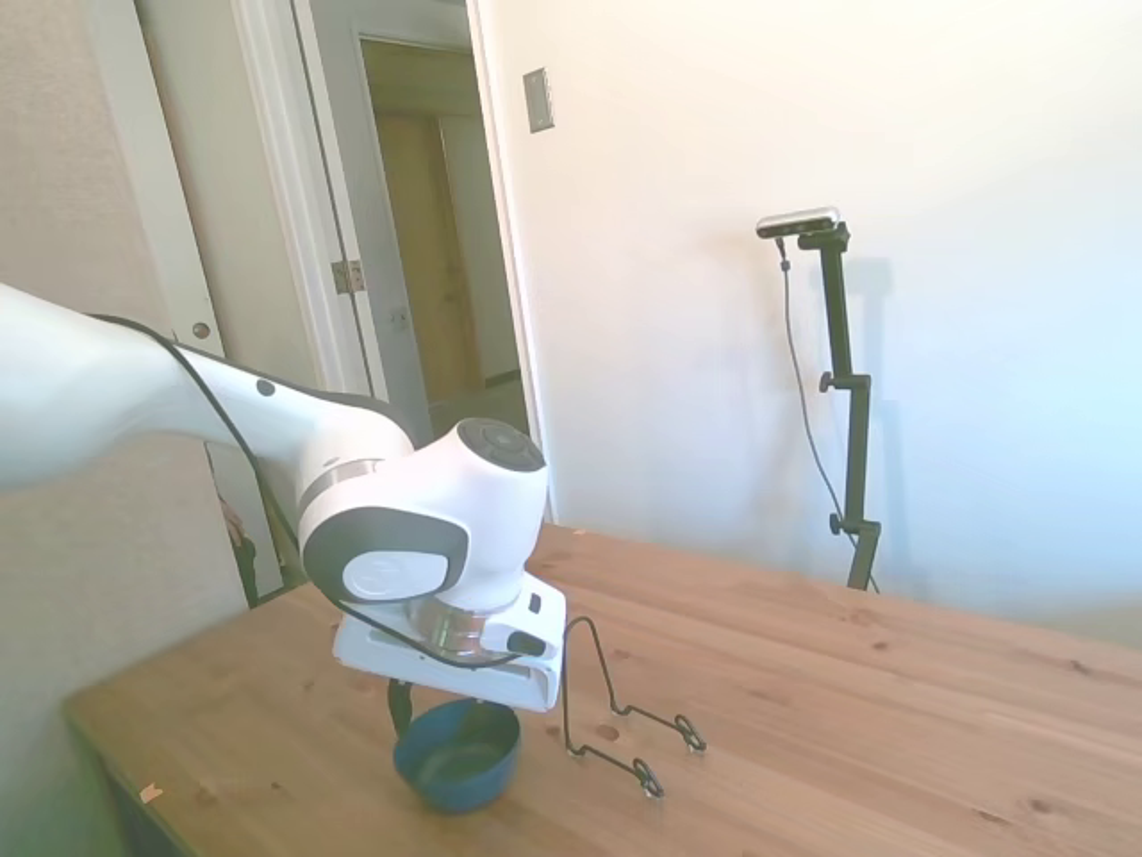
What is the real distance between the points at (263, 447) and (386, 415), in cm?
9.3
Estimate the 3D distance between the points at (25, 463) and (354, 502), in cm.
17.2
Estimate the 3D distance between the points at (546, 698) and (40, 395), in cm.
43.1
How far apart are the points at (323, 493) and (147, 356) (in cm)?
13.4
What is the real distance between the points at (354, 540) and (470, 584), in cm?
10.7
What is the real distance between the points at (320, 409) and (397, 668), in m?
0.234
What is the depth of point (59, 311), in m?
0.379
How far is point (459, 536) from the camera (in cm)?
48.2
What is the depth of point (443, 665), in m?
0.596
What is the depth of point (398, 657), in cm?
59.6
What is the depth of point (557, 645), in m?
0.561
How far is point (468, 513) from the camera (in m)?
0.488
